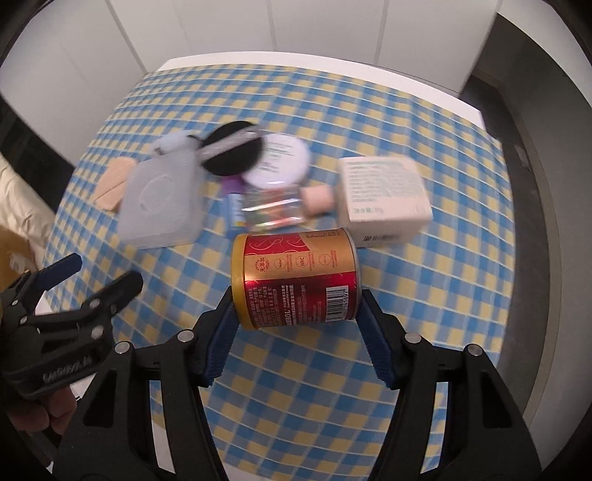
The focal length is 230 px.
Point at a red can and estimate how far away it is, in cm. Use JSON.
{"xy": [299, 278], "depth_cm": 10.1}
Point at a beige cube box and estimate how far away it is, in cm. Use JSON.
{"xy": [383, 201], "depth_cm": 11.9}
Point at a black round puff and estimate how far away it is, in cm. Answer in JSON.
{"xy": [239, 159], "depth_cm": 16.2}
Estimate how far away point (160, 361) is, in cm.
6.1
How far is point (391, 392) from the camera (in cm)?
12.6
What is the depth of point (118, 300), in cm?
10.0
